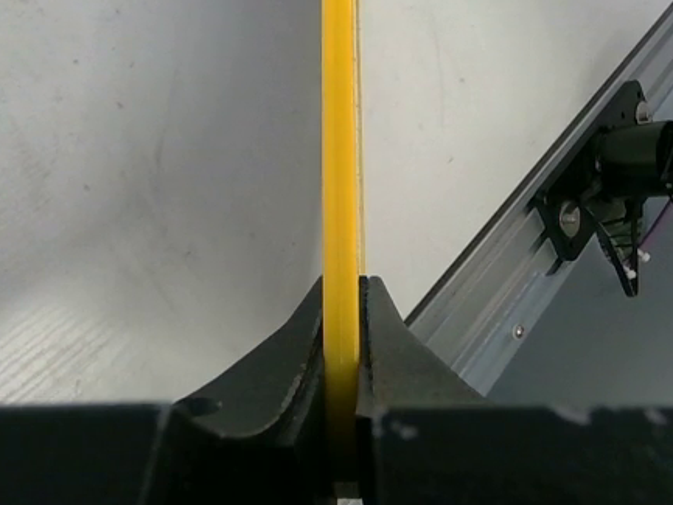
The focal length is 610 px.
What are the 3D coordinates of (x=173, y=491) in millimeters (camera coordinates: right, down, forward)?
(-10, 14, 37)

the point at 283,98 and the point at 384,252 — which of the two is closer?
the point at 283,98

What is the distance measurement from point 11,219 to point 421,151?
0.771 feet

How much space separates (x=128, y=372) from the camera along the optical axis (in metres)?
0.279

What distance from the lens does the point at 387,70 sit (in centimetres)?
36.8

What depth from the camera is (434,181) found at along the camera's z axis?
39.4cm

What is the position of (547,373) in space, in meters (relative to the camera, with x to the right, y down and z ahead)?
(0.166, 0.095, 0.474)

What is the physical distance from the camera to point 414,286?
1.263 ft

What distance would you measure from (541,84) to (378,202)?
0.197m

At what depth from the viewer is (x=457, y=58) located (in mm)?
406

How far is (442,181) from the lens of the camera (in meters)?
0.399

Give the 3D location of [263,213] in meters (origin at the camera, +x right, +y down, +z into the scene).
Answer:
(-0.037, -0.020, 0.319)

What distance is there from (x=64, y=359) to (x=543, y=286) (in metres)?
0.342

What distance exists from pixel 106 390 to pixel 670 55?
0.617 metres

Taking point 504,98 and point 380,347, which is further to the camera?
point 504,98

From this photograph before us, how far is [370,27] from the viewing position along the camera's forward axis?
0.359 metres

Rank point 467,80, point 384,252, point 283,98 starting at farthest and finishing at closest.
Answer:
point 467,80 > point 384,252 > point 283,98

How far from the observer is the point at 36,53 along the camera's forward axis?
9.93 inches

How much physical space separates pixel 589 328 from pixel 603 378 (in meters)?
0.051

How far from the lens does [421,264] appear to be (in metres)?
0.389

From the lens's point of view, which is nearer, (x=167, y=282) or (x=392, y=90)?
(x=167, y=282)

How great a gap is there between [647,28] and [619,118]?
0.128 metres

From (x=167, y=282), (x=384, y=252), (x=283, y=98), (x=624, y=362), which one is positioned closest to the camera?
(x=167, y=282)
